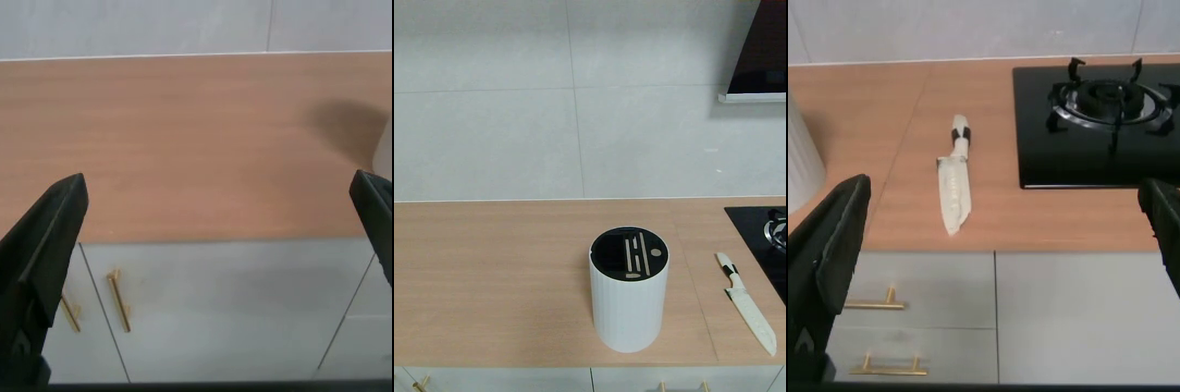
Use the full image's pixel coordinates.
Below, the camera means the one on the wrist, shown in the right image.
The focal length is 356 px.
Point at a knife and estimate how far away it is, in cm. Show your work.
Position in the image: (955, 187)
Endpoints: (937, 174), (968, 174)
Apparent size = 968 - 937 = 31 px
Actual size ≈ 4.0 cm
Distance = focal length * actual size / apparent size = 356 * 4.0 / 31 = 45.9 cm
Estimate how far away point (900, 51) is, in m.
0.862
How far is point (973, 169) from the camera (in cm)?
49.2
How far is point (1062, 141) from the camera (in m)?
0.525
